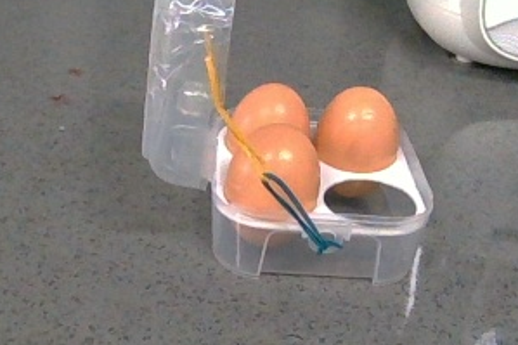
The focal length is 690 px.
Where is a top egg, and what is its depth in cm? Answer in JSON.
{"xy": [357, 127], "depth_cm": 32.3}
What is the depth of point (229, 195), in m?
0.307
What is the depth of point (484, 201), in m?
0.377
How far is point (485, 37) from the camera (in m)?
0.490
